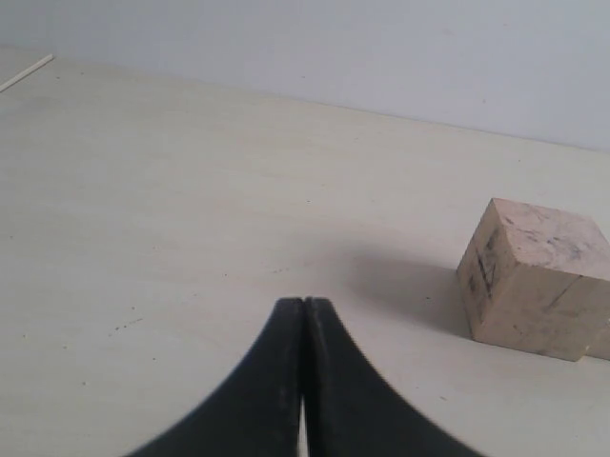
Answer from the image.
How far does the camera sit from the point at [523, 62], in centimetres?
It's about 61.2 cm away.

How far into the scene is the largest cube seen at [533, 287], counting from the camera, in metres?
It's about 0.305 m away.

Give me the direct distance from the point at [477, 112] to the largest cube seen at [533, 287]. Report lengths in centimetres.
approx 40.5 cm

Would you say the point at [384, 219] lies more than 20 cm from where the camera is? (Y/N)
Y.

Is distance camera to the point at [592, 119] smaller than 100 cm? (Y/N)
Y.

